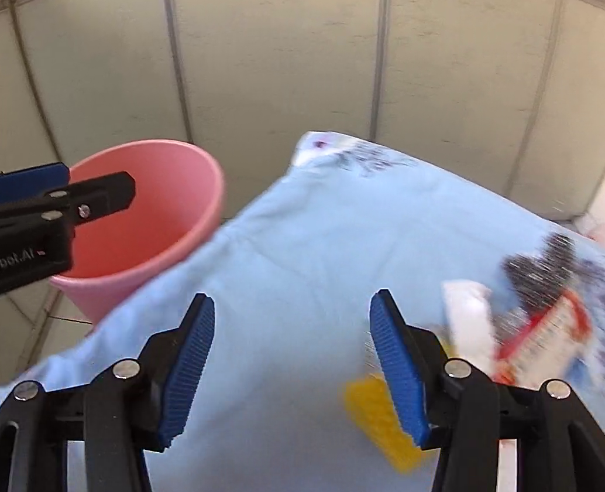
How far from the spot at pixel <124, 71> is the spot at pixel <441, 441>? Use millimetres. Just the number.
777
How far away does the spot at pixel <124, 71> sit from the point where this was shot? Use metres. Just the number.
0.608
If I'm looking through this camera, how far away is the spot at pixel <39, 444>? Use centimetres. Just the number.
5.2
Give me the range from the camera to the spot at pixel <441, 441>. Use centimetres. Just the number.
6.7
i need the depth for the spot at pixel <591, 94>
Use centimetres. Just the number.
61.8
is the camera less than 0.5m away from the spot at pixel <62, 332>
No
